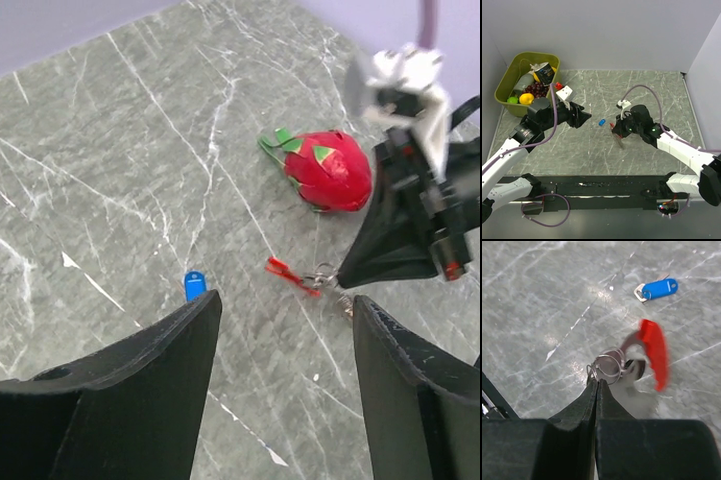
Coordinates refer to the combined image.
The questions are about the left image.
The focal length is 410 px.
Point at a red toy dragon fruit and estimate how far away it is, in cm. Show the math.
Position in the image: (327, 169)
Edges: (301, 134), (359, 208)
Span in pixels = sqrt((359 - 301)**2 + (208 - 134)**2) = 94 px
Real span ~ 11.5 cm
Distance = focal length * real span / span in pixels = 410 * 11.5 / 94 = 50.2 cm
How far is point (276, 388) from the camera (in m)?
0.421
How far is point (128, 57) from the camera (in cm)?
61.0
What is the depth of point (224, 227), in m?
0.501
